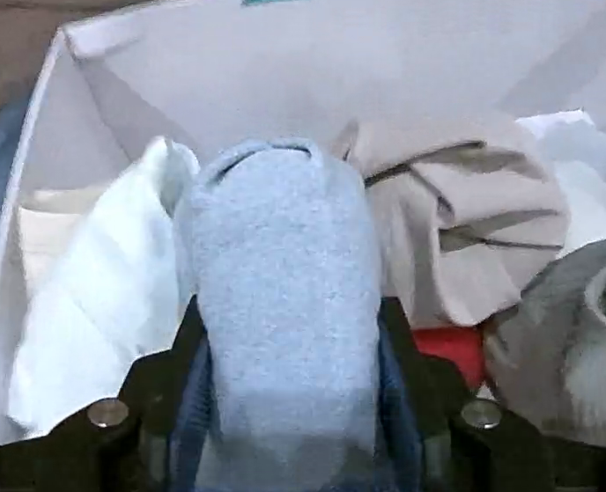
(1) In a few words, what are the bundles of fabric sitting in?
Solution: A white open box
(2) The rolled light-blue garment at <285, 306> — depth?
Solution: 10.8 cm
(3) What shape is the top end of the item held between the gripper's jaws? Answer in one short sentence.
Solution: Its top end is rounded.
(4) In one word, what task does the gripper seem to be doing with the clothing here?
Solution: Packing
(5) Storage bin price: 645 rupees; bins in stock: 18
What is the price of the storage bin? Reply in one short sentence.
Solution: The storage bin costs 645 rupees.
